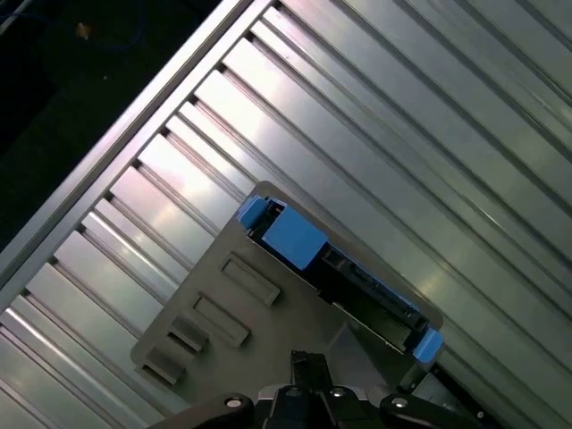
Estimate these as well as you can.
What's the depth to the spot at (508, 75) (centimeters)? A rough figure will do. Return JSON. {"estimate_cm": 34}
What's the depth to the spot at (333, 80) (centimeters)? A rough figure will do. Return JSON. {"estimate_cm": 33}
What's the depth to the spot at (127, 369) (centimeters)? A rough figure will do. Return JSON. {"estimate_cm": 33}
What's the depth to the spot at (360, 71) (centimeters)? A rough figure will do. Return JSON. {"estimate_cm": 33}
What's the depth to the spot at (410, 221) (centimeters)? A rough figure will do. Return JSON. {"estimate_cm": 33}
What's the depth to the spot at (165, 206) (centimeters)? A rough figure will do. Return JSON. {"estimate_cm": 33}
